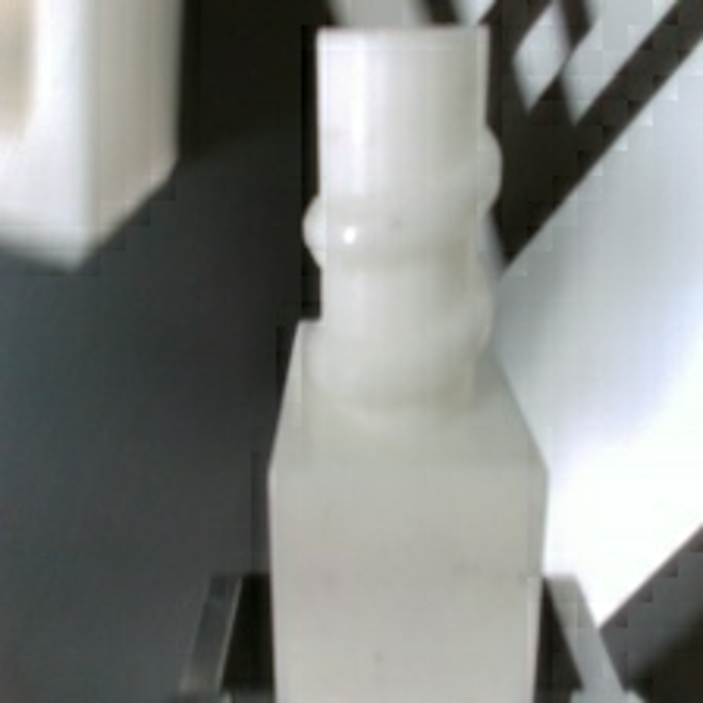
### What's the depth to the surface at (629, 180) (mm)?
~91 mm.

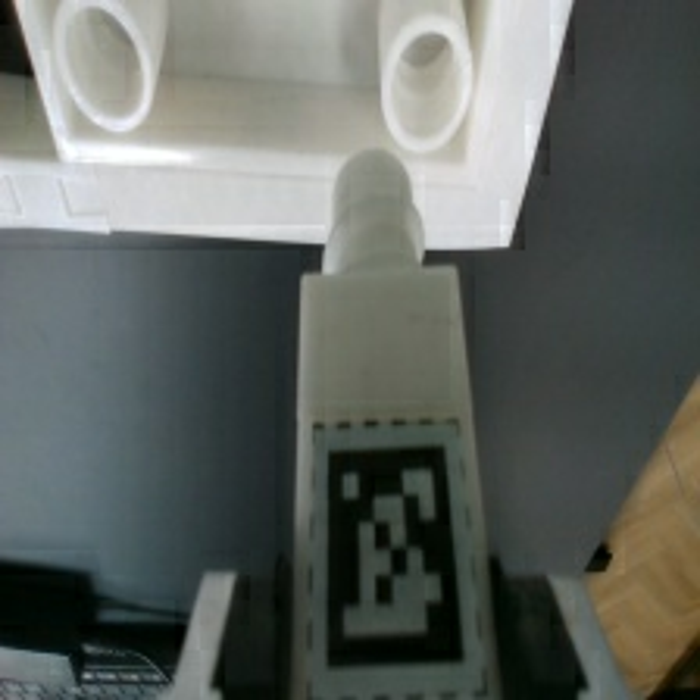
### What's the depth to the surface at (120, 467) (mm)?
~349 mm.

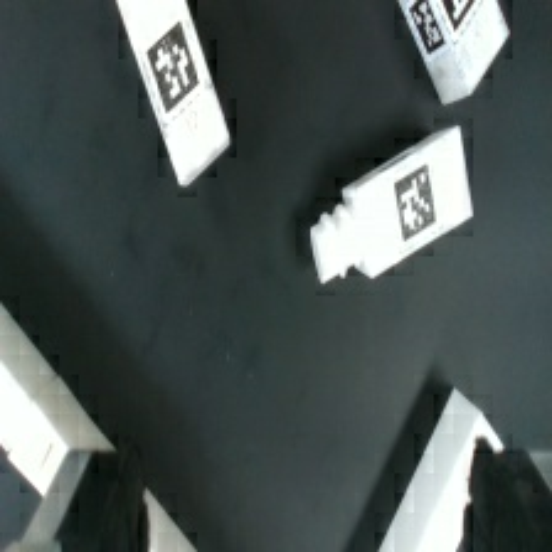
### What's the depth to the surface at (119, 183) (mm)?
~230 mm.

